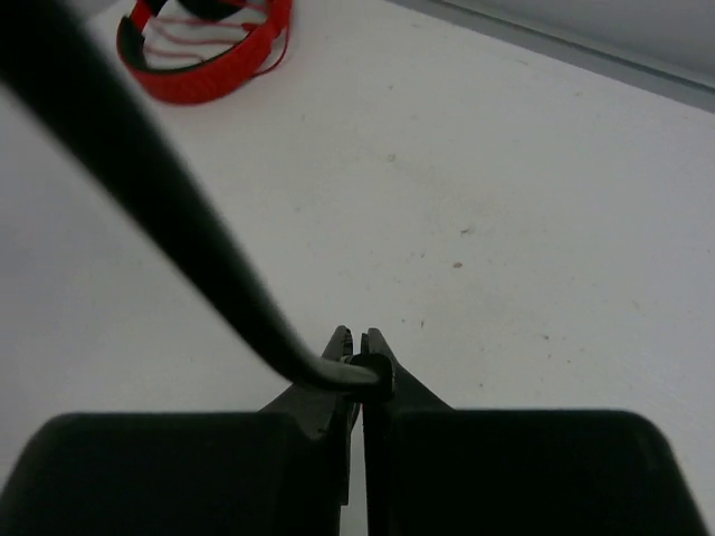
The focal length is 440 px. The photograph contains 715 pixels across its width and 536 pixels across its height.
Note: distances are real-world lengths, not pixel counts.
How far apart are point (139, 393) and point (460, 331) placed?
0.214 metres

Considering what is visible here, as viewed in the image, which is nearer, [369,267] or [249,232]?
[369,267]

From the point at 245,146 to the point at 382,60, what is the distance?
0.151 meters

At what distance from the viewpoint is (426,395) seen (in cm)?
8.8

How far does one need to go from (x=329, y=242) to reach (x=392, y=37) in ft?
0.770

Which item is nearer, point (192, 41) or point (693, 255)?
point (693, 255)

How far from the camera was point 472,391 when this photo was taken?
0.828ft

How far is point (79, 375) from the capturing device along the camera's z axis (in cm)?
30.3

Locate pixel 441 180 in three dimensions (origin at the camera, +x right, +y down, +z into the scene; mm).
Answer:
(59, -68, 329)

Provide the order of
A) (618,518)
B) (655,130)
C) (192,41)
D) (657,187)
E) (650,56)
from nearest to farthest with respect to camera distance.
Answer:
1. (618,518)
2. (657,187)
3. (655,130)
4. (650,56)
5. (192,41)

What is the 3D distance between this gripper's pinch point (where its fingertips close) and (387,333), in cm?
13.2

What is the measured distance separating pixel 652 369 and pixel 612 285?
0.053 meters

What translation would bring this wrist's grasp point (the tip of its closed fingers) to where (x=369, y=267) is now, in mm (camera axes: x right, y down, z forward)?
(6, -26, 155)

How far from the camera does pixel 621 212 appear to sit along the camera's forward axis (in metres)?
0.290

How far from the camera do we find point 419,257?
0.987 ft

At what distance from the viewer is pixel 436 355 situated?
26.6cm

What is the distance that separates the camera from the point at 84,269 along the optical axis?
1.146ft

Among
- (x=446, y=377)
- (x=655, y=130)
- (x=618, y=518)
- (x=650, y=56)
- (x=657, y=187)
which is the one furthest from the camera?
(x=650, y=56)

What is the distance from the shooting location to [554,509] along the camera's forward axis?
3.0cm

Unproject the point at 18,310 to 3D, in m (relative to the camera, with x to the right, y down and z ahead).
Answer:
(-0.270, 0.031, 0.341)

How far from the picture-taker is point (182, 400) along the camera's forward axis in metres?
0.281

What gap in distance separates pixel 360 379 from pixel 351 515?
17.6 cm

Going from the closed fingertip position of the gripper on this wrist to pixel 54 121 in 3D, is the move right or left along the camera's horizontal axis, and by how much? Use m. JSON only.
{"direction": "left", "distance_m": 0.023}

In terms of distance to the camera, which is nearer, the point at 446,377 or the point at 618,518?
the point at 618,518

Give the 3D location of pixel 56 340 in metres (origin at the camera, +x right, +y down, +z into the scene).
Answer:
(-0.226, 0.051, 0.321)

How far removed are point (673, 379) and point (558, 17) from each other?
345mm

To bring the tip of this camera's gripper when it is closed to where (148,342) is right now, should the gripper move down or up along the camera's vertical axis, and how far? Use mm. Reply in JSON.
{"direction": "down", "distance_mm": 27}
